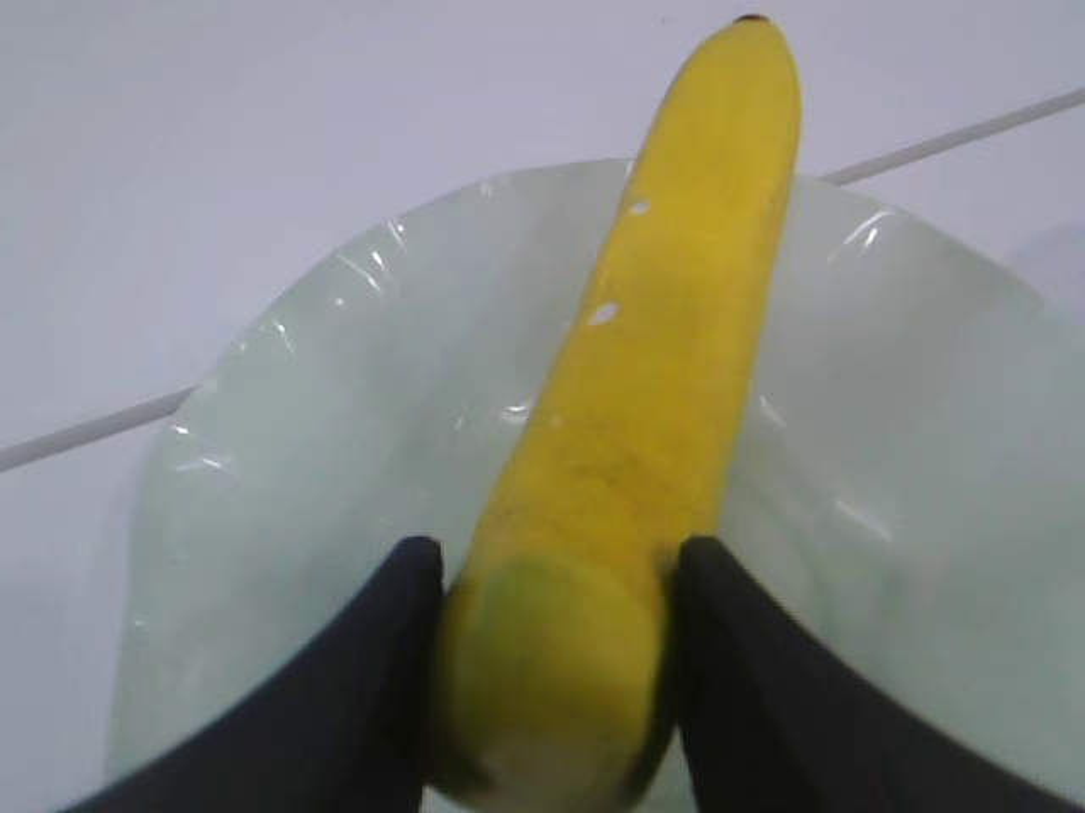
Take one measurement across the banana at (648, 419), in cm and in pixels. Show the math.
Real size ~ 3.2 cm
Edge pixels: (540, 395), (733, 439)
Size in the image = sqrt((733 - 540)**2 + (439 - 395)**2) = 198 px
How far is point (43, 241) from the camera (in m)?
0.297
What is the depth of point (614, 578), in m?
0.103
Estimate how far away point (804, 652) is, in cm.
8.7
